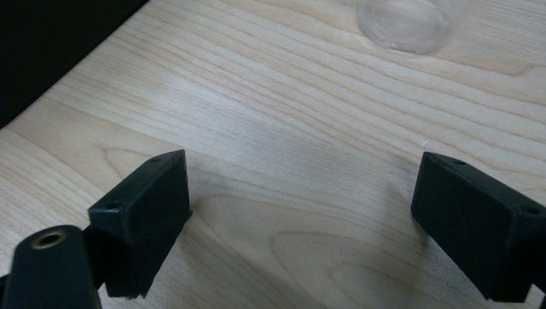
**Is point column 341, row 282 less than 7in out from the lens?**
yes

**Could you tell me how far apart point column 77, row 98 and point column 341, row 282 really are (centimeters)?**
13.2cm

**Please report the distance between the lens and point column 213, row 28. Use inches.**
5.7in

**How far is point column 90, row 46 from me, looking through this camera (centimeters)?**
13.5cm

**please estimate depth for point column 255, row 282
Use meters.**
0.089m

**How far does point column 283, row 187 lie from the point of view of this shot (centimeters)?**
10.4cm

